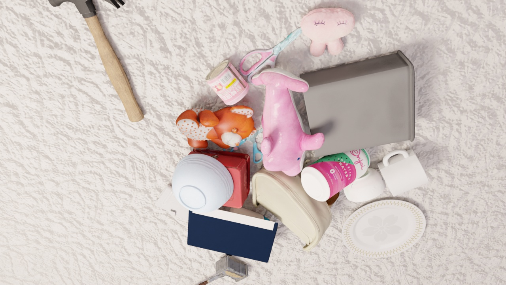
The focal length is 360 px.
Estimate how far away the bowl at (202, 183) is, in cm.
84.5
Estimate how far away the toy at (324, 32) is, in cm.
74.0
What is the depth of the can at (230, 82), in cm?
79.1
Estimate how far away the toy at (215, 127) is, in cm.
83.5
